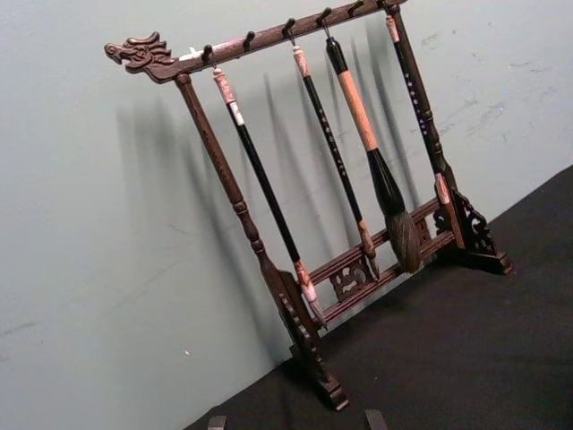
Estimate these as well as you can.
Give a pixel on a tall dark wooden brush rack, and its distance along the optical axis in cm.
column 241, row 207, 38.0 cm

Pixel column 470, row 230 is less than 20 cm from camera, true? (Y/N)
N

